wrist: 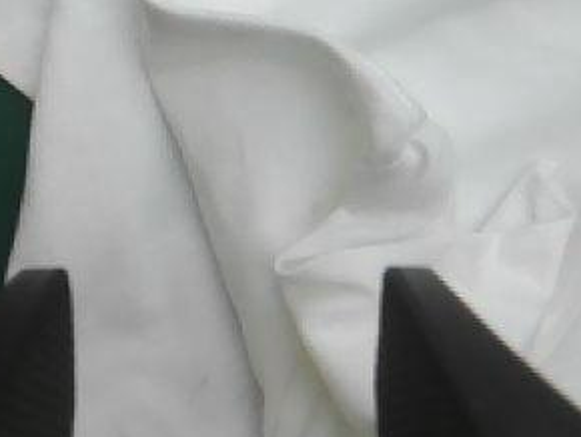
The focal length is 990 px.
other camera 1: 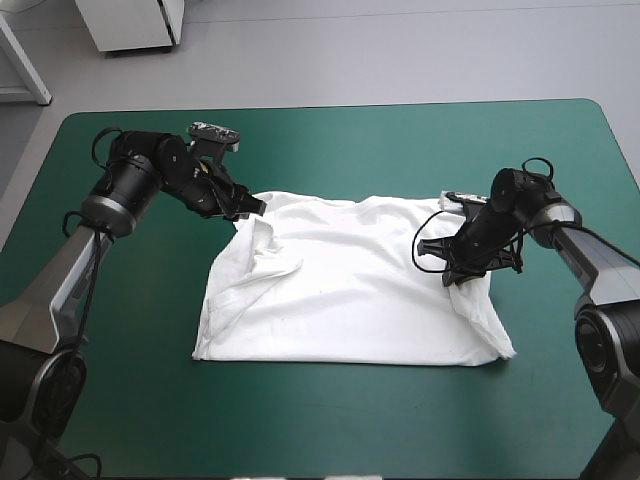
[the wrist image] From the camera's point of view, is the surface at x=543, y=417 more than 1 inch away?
yep
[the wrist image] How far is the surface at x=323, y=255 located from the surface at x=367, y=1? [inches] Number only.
2.7
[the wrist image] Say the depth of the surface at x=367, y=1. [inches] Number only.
10.2
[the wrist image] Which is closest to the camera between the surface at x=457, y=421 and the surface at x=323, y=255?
surface at x=457, y=421
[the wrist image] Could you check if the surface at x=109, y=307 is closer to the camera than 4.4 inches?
nope
